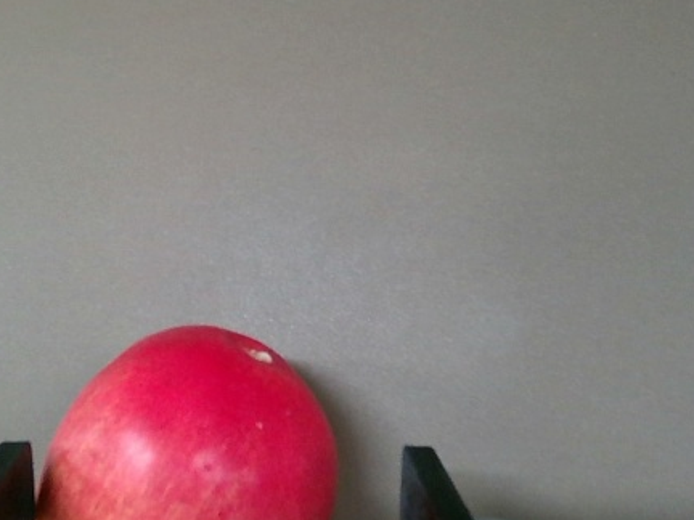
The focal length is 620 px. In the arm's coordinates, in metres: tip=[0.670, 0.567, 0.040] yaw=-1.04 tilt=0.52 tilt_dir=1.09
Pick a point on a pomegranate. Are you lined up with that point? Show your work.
Pomegranate: pixel (190, 474)
Spot straight below the gripper: (224, 459)
Gap right in the picture ≈ 0.003 m
Gap up in the picture ≈ -0.002 m
Picture right, in the arm's axes = (cos(yaw), sin(yaw)) = (cos(-1.04), sin(-1.04)) = (0.506, -0.862)
Picture up, in the arm's axes = (-sin(yaw), cos(yaw)) = (0.862, 0.506)
Move = gap right × picture right + gap up × picture up = 0.003 × (0.506, -0.862) + (-0.002) × (0.862, 0.506) = (0.000, -0.004) m
New position = tip + move = (0.670, 0.567) + (0.000, -0.004) = (0.670, 0.563) m
Length of the move = √(0.000² + (-0.004)²) = 0.004 m
Lined up (within 0.02 m)? 0.004 < 0.02, so yes
